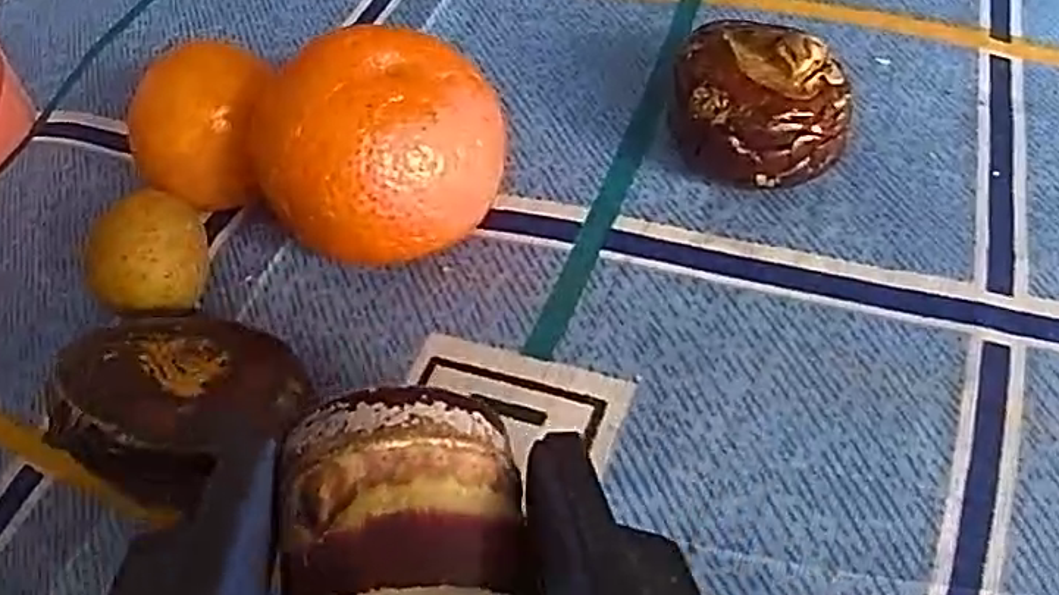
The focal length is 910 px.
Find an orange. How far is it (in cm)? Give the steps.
Pixel: (382, 137)
Opposite edges: (253, 145), (504, 145)
Span in pixels = 504 - 253 = 251 px
Actual span ≈ 4.5 cm
Distance from the camera = focal length · actual span / span in pixels = 910 · 4.5 / 251 = 16.3 cm
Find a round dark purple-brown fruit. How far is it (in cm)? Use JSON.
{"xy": [146, 403], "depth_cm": 13.1}
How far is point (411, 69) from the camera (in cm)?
15.7
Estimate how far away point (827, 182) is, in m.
0.161
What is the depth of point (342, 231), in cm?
15.7
